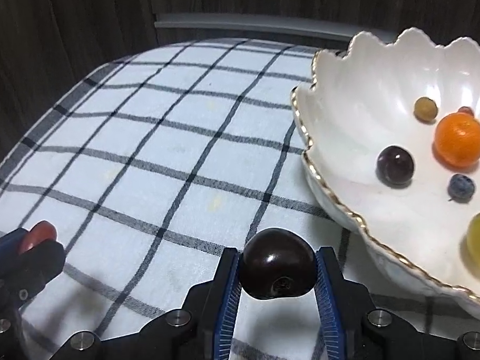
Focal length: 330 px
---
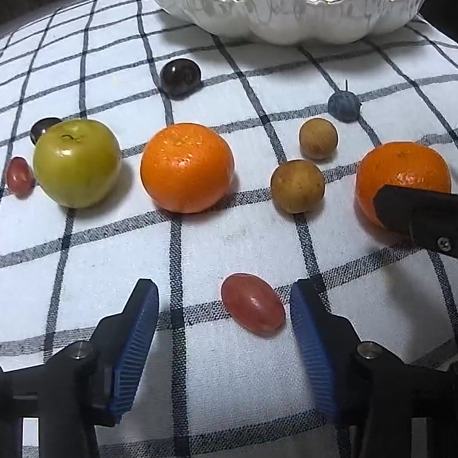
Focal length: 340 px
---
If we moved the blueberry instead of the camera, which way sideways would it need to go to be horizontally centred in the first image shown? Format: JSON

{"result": "left"}

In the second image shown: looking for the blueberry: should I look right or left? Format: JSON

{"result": "right"}

